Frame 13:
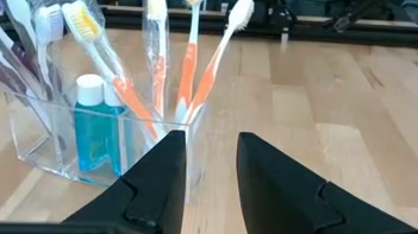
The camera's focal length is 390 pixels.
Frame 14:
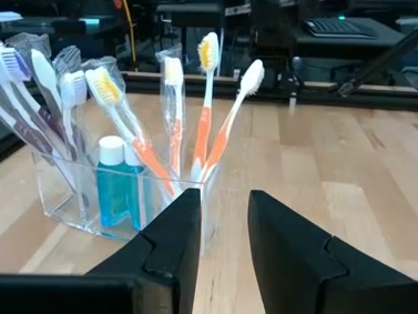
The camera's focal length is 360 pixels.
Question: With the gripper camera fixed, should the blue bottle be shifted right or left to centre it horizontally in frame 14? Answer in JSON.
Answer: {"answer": "right"}

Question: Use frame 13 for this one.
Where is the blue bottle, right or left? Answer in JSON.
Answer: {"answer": "left"}

